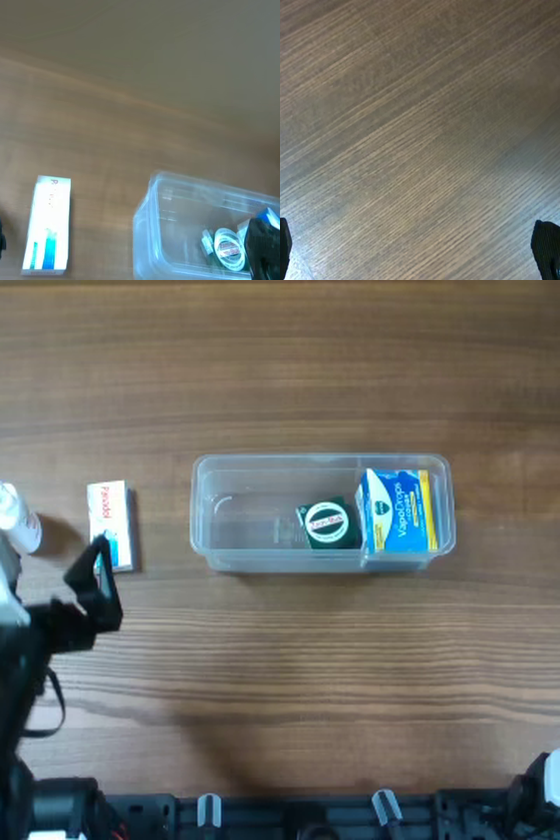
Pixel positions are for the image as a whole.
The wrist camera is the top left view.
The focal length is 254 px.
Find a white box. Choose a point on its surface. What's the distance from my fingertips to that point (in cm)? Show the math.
Where the fingertips would meet: at (123, 230), depth: about 9.5 cm
White box: at (50, 226), depth: about 32.8 cm
Ahead = object depth - fingertip depth = 32.8 - 9.5 = 23.3 cm
Right of the fingertips: about -9.7 cm
Down from the fingertips: about 7.7 cm
Total distance = sqrt(ahead^2 + right^2 + down^2) = sqrt(23.3^2 + (-9.7)^2 + 7.7^2) = 26.4 cm
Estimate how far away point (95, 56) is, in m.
0.581
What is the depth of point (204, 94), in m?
0.657
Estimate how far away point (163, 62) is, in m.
0.592
